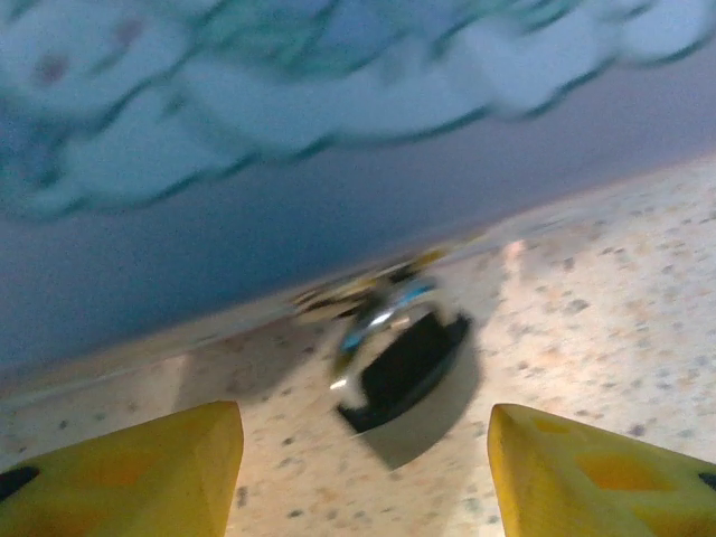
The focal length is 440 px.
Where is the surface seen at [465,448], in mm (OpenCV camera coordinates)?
(27, 45, 108)

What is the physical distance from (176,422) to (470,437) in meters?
0.07

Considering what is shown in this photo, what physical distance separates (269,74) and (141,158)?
0.041 feet

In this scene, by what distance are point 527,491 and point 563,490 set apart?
1.4 cm

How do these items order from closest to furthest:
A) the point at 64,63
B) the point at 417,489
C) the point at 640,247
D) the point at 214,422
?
1. the point at 64,63
2. the point at 214,422
3. the point at 417,489
4. the point at 640,247

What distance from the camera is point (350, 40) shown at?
0.125 ft

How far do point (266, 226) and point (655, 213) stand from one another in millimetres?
138

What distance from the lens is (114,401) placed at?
0.314ft

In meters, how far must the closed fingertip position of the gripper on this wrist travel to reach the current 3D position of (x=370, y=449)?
0.01

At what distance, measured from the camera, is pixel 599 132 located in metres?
0.04

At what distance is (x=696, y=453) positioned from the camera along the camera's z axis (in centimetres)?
11.8

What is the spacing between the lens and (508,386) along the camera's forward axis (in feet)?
0.37

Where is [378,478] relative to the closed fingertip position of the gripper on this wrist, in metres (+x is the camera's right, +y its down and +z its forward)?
(0.004, 0.016, 0.009)

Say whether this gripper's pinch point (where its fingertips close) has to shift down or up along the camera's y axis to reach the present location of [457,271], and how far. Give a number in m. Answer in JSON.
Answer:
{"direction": "up", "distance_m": 0.033}

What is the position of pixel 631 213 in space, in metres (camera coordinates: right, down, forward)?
(0.082, -0.017, 0.130)

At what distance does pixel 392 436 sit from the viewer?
10.4 cm

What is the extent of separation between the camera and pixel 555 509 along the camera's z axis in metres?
0.06

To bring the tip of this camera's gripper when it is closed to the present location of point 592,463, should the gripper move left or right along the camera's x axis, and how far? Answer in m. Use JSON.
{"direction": "right", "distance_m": 0.036}

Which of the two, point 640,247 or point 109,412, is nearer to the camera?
point 109,412

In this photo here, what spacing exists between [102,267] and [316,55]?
2.4 cm

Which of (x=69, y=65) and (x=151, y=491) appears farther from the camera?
(x=151, y=491)

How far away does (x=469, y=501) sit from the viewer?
105 millimetres

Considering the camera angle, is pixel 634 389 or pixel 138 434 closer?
pixel 138 434

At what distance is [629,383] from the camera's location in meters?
0.12

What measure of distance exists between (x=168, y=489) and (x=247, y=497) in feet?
0.13

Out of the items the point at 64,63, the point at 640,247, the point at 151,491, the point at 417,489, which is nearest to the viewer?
the point at 64,63

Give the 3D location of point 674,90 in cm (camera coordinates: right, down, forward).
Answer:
(3.2, -1.8, 4.4)
